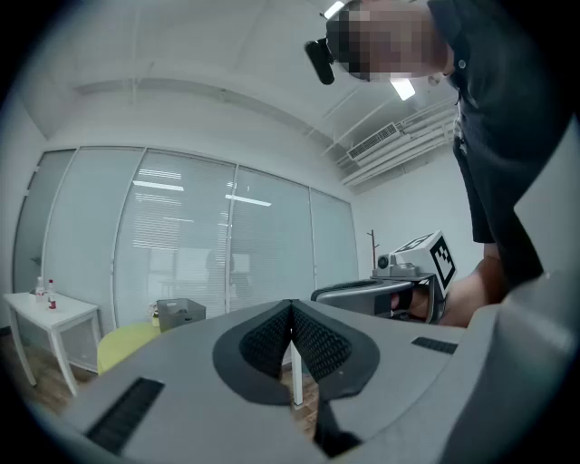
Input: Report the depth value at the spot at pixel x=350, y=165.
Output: 2.67 m
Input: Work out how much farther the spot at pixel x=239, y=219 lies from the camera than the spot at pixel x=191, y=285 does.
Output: 0.36 m
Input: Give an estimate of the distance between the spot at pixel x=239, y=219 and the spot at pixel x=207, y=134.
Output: 1.22 m
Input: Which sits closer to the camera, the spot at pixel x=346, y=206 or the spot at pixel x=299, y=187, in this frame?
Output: the spot at pixel x=299, y=187
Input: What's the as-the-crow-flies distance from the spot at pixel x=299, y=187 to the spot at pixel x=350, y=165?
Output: 1.58 m
